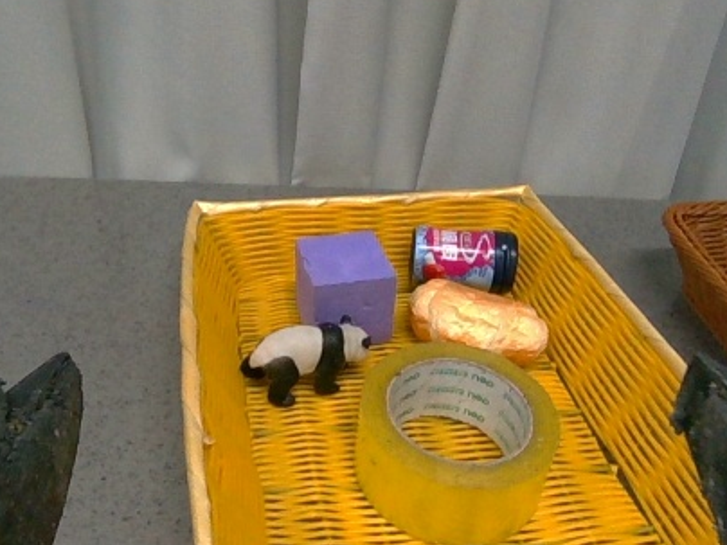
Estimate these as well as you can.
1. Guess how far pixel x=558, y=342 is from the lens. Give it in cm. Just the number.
53.1
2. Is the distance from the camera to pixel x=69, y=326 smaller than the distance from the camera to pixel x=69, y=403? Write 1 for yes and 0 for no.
0
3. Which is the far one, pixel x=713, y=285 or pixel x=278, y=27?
pixel x=278, y=27
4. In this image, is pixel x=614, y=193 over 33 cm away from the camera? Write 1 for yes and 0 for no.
1
